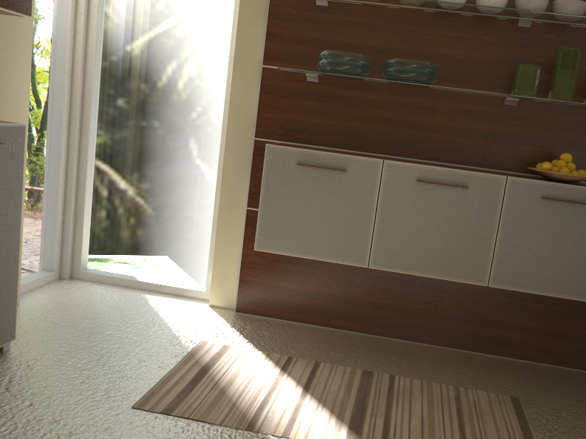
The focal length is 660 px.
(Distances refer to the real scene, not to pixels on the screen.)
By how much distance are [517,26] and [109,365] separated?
2.66 meters

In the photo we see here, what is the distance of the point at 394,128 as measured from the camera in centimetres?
362

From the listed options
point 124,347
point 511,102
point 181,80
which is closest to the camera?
point 124,347

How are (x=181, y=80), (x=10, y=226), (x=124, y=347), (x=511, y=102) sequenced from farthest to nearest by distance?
(x=181, y=80), (x=511, y=102), (x=124, y=347), (x=10, y=226)

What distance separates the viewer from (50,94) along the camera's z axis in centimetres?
384

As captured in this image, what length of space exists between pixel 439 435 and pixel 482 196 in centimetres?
123

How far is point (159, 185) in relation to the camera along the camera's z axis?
4.08 metres

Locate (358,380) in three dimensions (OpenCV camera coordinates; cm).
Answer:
(31, 77, 309)

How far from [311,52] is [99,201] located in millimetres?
1632

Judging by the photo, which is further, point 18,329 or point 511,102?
point 511,102

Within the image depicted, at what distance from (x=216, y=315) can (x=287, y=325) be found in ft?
1.38

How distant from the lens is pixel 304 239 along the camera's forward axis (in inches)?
136

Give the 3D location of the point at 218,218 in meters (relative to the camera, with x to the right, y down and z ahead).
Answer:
(-0.44, -0.01, 3.91)

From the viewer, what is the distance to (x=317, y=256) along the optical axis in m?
3.44

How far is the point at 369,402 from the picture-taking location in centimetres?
286

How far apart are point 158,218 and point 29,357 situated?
137 cm

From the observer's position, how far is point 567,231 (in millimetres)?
3202

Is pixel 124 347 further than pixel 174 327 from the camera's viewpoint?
No

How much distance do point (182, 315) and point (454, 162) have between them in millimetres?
1755

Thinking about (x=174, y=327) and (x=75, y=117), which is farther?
(x=75, y=117)

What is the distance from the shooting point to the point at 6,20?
10.4 feet

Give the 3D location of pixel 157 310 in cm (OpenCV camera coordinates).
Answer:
(-78, 53, 379)

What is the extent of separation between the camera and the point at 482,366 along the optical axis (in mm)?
3500
